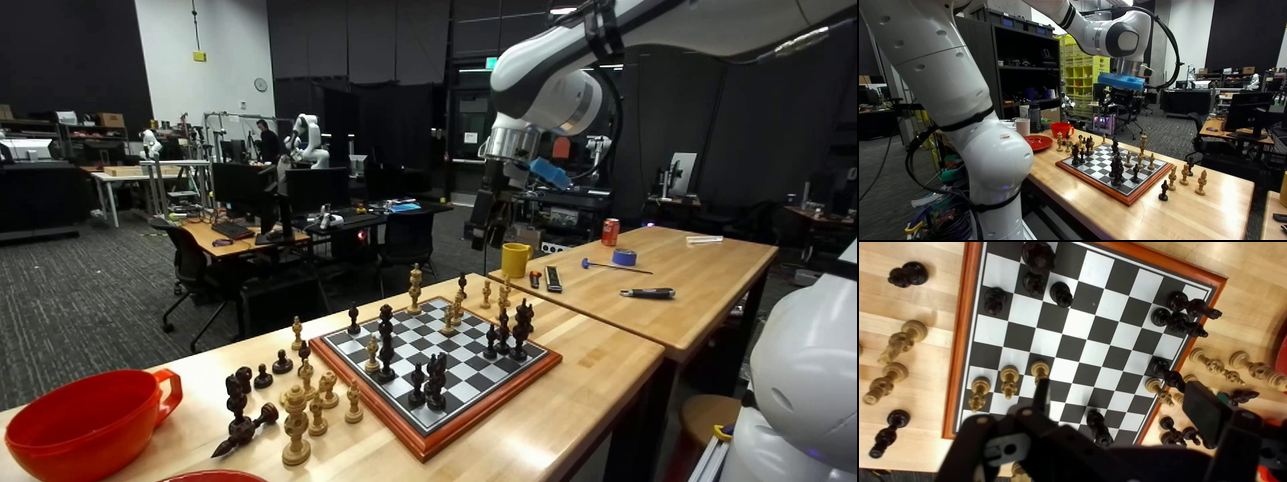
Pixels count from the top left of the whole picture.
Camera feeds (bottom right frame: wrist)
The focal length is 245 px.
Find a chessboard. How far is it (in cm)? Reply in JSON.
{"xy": [1079, 324], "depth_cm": 36.0}
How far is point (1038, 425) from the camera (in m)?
0.105
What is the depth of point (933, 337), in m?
0.350
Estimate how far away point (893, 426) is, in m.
0.377
